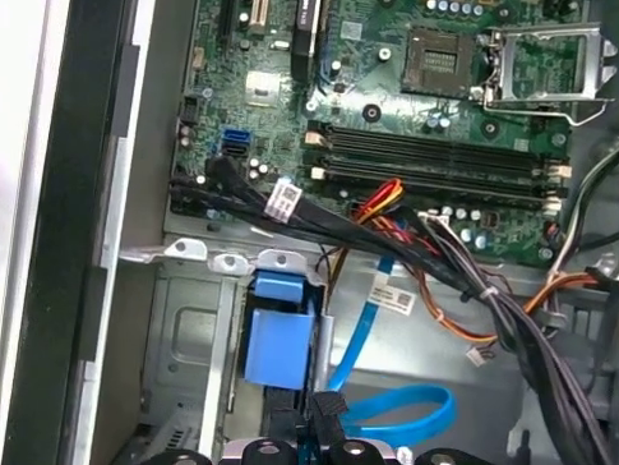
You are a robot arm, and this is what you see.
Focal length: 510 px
camera to the green motherboard at [439, 61] distance pls
Use inches. Answer: about 12.8 inches
depth of the spot at [70, 363]
Use inches. Answer: about 6.3 inches
For the log: distance between the spot at [93, 256] and the green motherboard at [439, 61]? Use inches. Answer: about 9.9 inches
ok so the spot at [93, 256] and the spot at [477, 243], which one is further away from the camera in this shot Answer: the spot at [477, 243]
How far into the scene is the spot at [406, 127], counting from the camera? Use inches. Answer: about 12.8 inches
Could you estimate how far the spot at [218, 38] is from the camera? Use inches. Answer: about 12.3 inches
Looking from the camera, how much further away is the spot at [33, 104] than the spot at [92, 210]? Use inches. Answer: about 6.8 inches
What distance separates the spot at [33, 104] from the spot at [477, 243]? Use inches. Answer: about 12.1 inches
